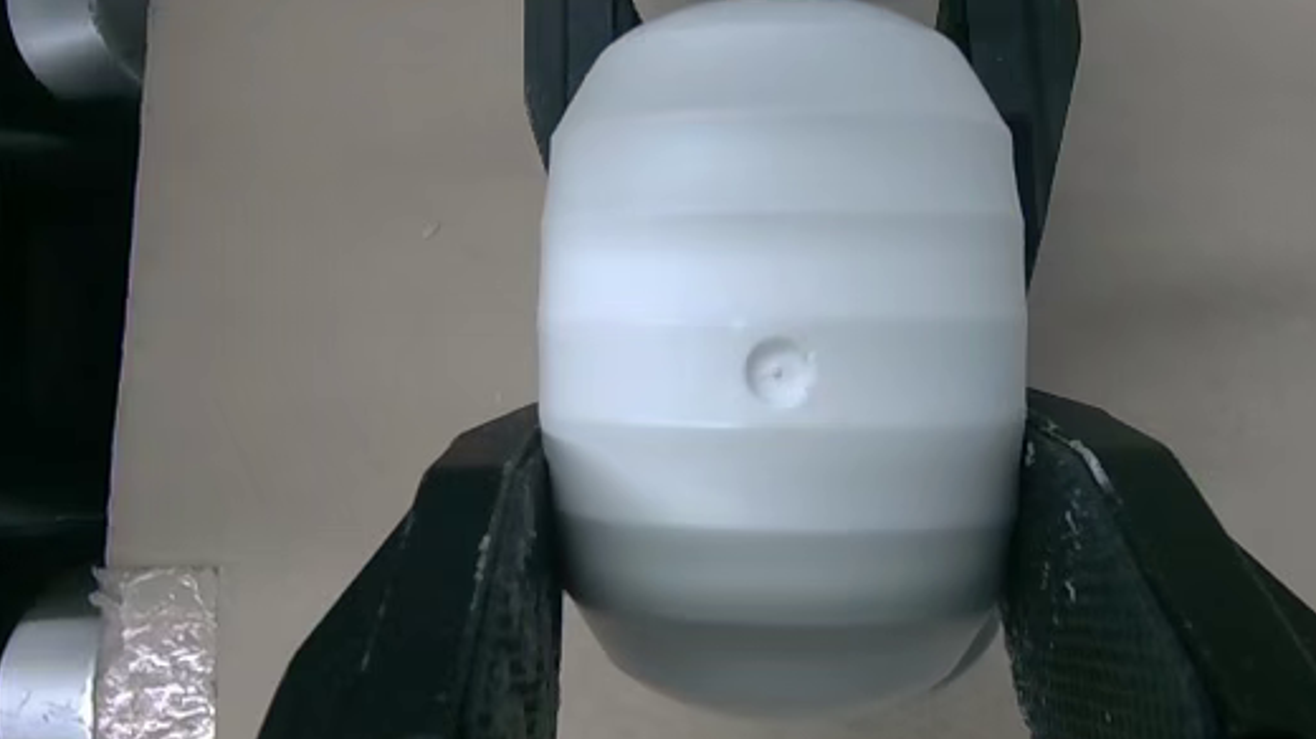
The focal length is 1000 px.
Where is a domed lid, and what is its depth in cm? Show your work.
Pixel: (768, 355)
Edges: (540, 354), (1023, 354)
Size in pixels = 1023 - 540 = 483 px
Actual size: about 4.2 cm
Depth = focal length * actual size / size in pixels = 1000 * 4.2 / 483 = 8.7 cm
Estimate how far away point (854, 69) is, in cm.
8.6
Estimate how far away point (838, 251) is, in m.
0.080
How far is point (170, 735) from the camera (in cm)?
19.3
